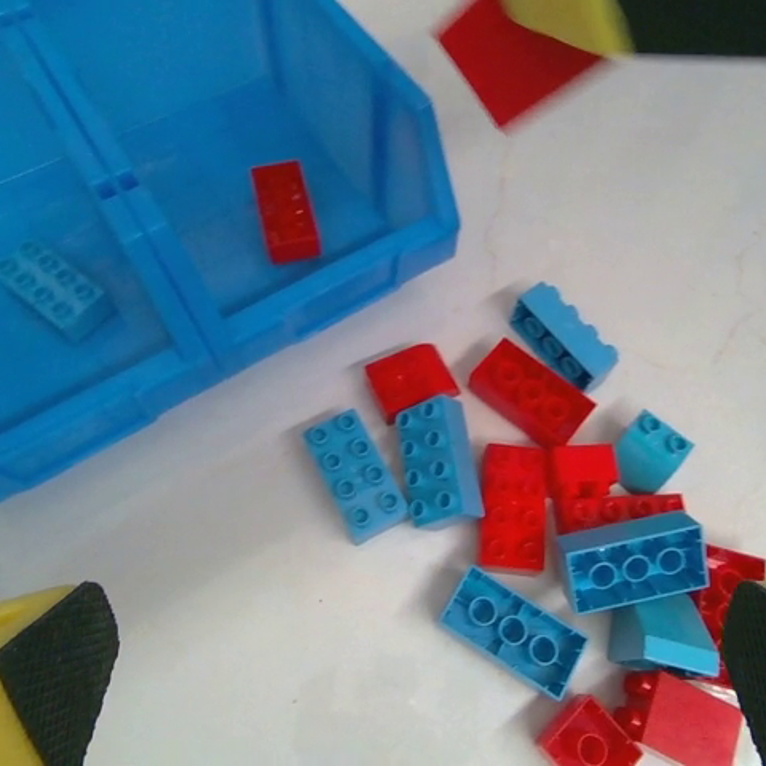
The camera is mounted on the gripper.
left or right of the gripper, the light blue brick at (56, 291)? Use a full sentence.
The light blue brick at (56, 291) is positioned to the gripper's left.
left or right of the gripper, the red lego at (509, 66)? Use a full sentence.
The red lego at (509, 66) is positioned to the gripper's right.
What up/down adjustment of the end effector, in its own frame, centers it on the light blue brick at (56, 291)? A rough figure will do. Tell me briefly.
Go 4 centimeters down.
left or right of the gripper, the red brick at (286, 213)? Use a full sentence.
The red brick at (286, 213) is positioned to the gripper's left.
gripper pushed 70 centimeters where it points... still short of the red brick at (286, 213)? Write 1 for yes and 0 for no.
0
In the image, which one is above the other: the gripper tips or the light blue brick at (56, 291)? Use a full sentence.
In the image, the light blue brick at (56, 291) is above the gripper tips.
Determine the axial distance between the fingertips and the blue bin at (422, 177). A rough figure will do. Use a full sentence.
Along the gripper's pointing direction, the blue bin at (422, 177) lies ahead of the fingertips by 29 centimeters.
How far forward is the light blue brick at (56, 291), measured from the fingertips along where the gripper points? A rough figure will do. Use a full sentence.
Along the tool axis, the light blue brick at (56, 291) sits beyond the tool tip by 28 centimeters.
